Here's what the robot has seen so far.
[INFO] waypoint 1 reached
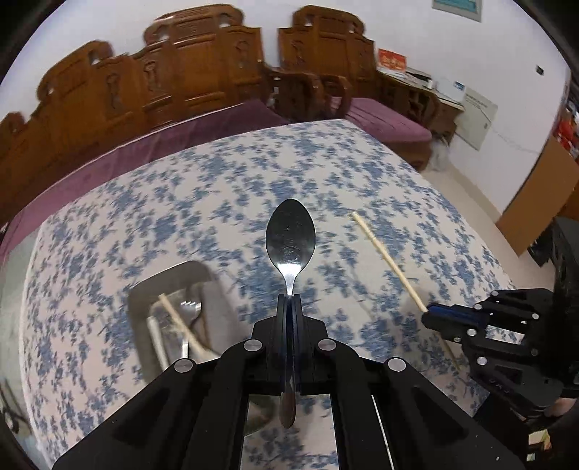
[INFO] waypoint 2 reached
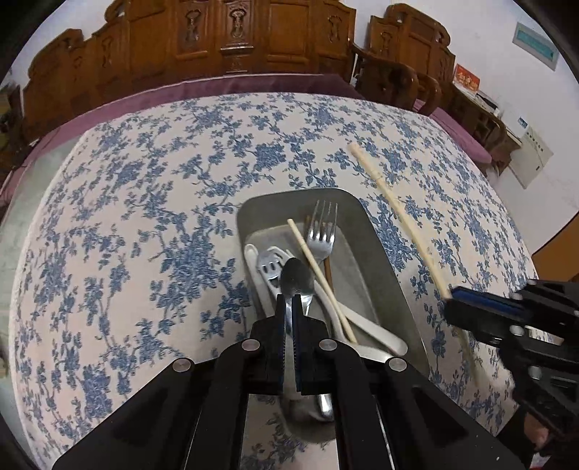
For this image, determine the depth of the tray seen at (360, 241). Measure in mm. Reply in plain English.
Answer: Roughly 223 millimetres from the viewpoint.
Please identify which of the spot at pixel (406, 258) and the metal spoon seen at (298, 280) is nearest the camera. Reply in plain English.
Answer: The metal spoon seen at (298, 280), I think.
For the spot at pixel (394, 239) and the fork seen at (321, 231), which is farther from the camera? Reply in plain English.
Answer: The spot at pixel (394, 239) lies farther out.
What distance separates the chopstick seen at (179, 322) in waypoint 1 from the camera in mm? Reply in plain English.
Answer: I'd say 228 millimetres.
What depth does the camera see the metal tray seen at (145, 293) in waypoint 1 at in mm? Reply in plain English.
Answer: Roughly 245 millimetres from the viewpoint.
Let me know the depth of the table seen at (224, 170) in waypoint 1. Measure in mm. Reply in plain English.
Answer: About 451 millimetres from the camera.
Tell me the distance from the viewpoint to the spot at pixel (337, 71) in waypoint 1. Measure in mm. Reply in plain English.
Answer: The spot at pixel (337, 71) in waypoint 1 sits about 1060 millimetres away.
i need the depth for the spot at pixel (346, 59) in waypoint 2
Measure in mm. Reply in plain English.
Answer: It's about 836 millimetres away.
